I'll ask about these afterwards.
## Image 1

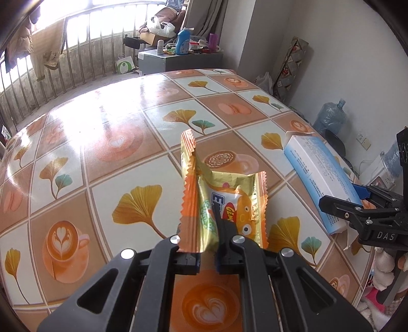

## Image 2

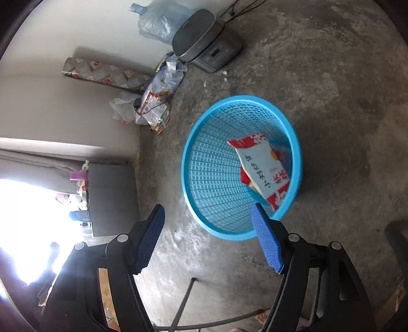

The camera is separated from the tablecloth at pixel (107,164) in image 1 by 14.9 cm.
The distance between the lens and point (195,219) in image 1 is 8.3 cm.
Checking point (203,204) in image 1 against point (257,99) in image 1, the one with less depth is point (203,204) in image 1.
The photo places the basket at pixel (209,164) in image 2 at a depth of 36.6 cm.
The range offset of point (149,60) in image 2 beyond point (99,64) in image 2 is 20.0 cm.
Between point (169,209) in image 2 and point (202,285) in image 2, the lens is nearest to point (202,285) in image 2.
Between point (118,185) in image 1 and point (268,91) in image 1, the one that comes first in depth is point (118,185) in image 1.
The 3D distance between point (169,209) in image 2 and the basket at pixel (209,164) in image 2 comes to 51.1 cm.
